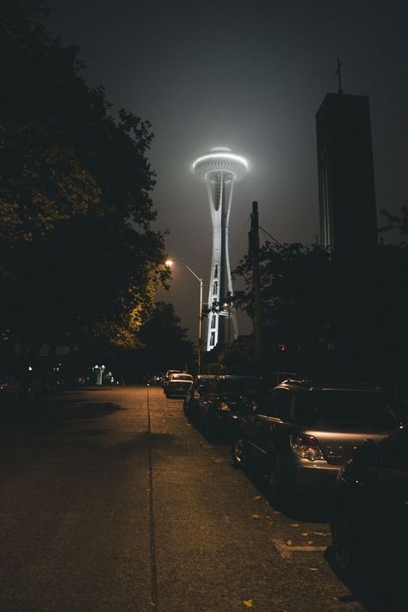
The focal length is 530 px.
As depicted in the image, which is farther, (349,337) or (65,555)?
(349,337)

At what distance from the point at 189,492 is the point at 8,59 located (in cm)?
1159

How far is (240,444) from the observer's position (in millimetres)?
9516

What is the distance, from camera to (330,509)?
4.89 meters

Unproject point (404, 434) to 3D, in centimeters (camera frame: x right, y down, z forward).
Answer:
(153, 98, 409)

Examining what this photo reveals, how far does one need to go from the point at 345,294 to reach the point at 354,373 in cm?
222

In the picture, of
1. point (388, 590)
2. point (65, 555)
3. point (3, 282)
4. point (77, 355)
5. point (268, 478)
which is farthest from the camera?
point (77, 355)

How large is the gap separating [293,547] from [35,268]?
69.3 feet

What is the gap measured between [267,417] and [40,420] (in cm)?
1301

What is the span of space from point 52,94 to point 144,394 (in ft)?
87.4

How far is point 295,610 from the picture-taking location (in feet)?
12.7

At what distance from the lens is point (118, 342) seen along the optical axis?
135ft

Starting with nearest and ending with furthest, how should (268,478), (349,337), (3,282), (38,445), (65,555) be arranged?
(65,555) < (268,478) < (38,445) < (349,337) < (3,282)

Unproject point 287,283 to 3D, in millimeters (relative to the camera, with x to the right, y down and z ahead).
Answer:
(2745, -740, 17672)

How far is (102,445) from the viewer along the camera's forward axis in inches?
483

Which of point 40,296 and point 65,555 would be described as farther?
point 40,296

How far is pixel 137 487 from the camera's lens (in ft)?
26.1

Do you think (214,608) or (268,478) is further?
(268,478)

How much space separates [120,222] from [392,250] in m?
15.1

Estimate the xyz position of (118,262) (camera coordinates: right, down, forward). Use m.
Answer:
(-4.11, -2.11, 25.66)

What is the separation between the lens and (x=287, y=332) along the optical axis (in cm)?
1745

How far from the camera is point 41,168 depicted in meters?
14.3

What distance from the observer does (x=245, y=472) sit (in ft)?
30.4
